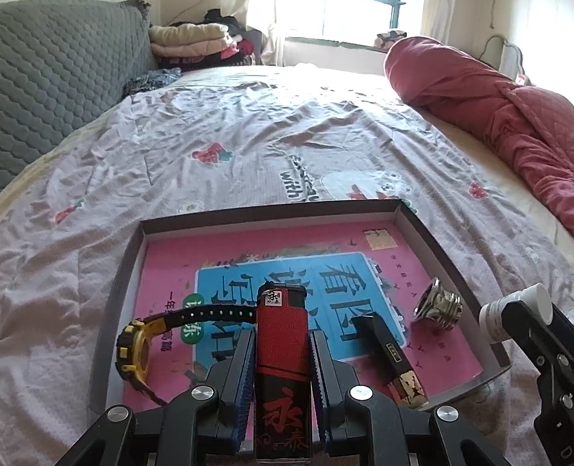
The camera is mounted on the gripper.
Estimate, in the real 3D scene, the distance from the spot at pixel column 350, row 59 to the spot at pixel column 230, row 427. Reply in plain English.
That's roughly 307.1 cm.
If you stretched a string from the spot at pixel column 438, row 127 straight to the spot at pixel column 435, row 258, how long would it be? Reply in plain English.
About 72.3 cm apart.
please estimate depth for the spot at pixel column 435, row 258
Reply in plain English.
Around 25.8 cm.
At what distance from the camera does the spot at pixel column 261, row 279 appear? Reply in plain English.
The depth is 25.3 cm.
